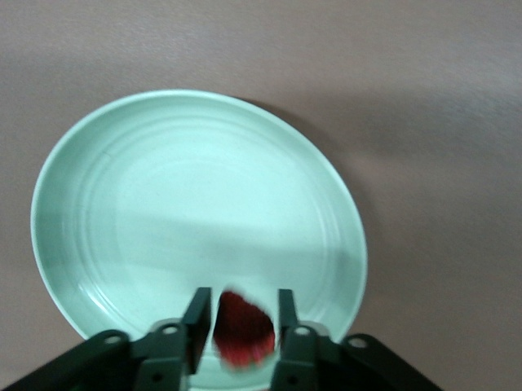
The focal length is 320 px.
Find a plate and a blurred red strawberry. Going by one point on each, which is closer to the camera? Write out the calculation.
Plate: pixel (164, 204), depth ≈ 19.8 cm
Blurred red strawberry: pixel (243, 330), depth ≈ 14.4 cm
Comparison: 14.4 < 19.8
Closer: blurred red strawberry
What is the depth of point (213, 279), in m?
0.212
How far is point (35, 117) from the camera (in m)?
0.193
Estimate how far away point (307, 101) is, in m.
0.173
